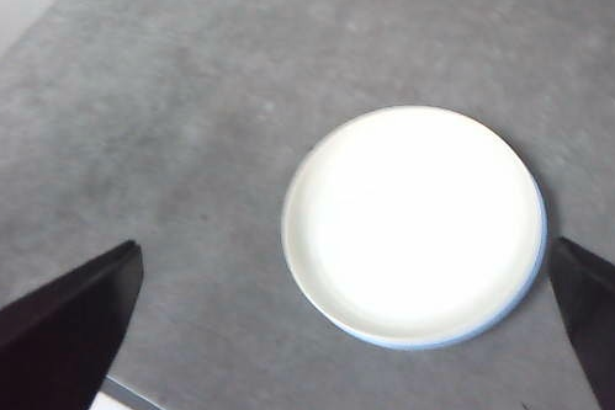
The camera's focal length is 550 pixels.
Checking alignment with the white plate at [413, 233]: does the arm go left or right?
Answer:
right
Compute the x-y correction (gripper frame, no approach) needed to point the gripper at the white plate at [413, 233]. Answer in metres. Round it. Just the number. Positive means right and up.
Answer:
0.06, -0.18
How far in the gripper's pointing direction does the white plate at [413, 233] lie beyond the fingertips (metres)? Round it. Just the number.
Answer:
0.29
